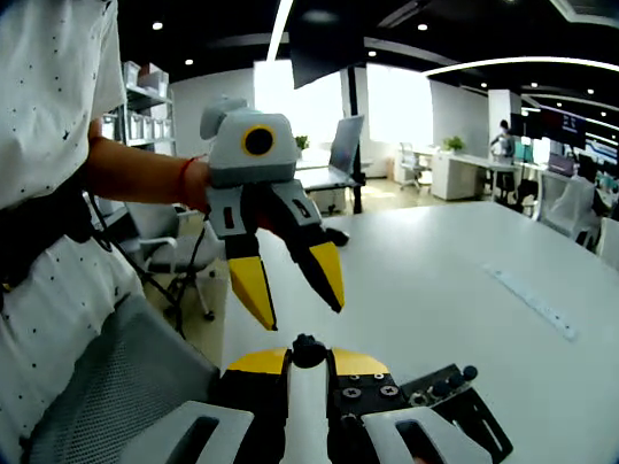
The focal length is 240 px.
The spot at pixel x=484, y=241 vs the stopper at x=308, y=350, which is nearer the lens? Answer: the stopper at x=308, y=350
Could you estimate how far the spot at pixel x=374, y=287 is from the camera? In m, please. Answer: I'd estimate 0.456 metres.
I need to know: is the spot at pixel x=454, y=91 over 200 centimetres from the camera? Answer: Yes.
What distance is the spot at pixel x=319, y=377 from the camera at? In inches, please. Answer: The depth is 11.0 inches.
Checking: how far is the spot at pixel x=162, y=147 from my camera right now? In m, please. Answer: The camera is 2.553 metres from the spot at pixel x=162, y=147.
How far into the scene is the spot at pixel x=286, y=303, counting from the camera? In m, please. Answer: It's about 0.426 metres away.
